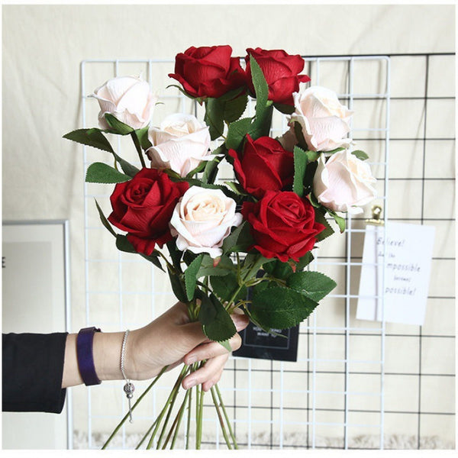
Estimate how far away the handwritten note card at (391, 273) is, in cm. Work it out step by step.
Opposite edges: (401, 223), (390, 323)
Physical span ≈ 22.3 cm
Span in the image = √((401 − 390)² + (323 − 223)²) = 101 px
Focal length ≈ 480 px
Depth = focal length × physical span / span in the image = 480 × 22.3 / 101 = 106.0 cm
